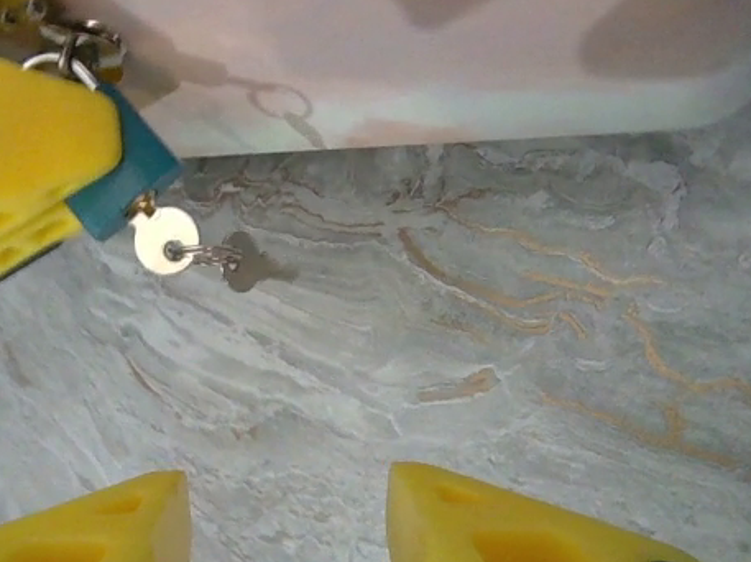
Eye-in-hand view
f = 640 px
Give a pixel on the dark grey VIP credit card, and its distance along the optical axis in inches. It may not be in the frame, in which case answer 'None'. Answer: None
Exercise: find the lateral displacement from the fingertips to the silver key at pixel (163, 239). Give it in inches. It may not be in the frame, in which case answer 'None'. Answer: 1.0 inches to the left
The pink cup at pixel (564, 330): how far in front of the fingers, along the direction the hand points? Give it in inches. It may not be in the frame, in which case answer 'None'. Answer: None
Locate a small blue padlock and estimate the distance from the camera (inches). It may not be in the frame, in which case answer 'None'. Answer: (129, 173), 5.2 inches
